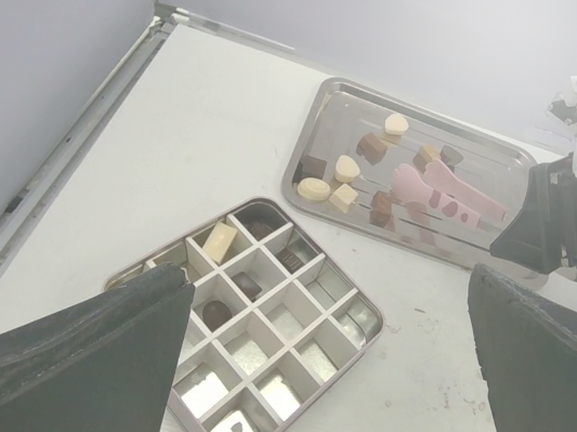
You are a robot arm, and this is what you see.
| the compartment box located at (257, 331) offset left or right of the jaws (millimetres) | left by 68 |
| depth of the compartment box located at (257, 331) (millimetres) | 405 |
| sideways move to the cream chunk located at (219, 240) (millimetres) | left by 109 |
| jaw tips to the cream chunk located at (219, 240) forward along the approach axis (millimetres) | 175 |
